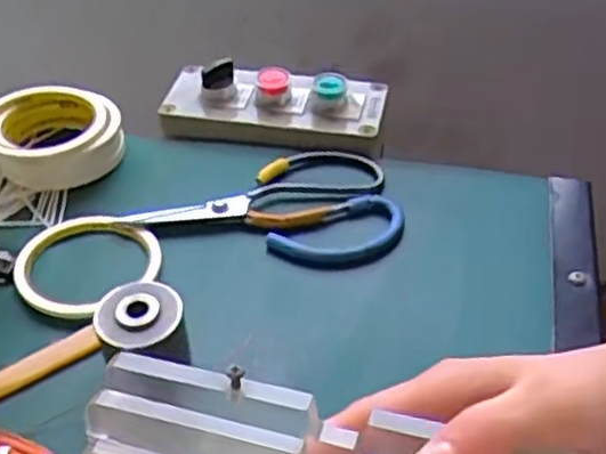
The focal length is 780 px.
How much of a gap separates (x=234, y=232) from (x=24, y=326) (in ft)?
0.491

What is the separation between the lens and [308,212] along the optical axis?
54.6cm

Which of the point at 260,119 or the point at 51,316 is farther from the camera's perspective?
the point at 260,119

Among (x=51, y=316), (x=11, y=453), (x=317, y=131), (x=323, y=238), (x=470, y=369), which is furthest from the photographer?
(x=317, y=131)

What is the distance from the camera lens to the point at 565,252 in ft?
1.721

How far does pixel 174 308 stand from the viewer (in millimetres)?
425

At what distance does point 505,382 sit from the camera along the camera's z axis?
28.8cm

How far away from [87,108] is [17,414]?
264 millimetres

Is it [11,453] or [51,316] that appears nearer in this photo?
[11,453]

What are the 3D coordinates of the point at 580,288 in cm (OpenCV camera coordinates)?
(17.1, 3.8, 48.8)

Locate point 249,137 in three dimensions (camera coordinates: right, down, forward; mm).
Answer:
(-42, -70, 609)

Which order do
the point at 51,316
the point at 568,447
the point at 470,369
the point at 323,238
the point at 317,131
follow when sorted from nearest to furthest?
the point at 568,447 < the point at 470,369 < the point at 51,316 < the point at 323,238 < the point at 317,131

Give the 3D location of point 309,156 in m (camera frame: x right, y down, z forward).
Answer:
(0.005, -0.054, 0.593)

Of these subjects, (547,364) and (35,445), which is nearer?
(547,364)

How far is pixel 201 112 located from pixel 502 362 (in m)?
0.381

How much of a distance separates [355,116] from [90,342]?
0.282 metres

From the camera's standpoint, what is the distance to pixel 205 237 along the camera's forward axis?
52.7 cm

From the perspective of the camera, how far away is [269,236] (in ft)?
1.706

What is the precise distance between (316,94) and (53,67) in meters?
0.622

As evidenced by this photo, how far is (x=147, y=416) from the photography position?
28.7cm

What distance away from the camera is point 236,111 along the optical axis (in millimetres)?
618

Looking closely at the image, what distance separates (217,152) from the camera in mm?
604

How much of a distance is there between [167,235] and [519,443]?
0.318 meters
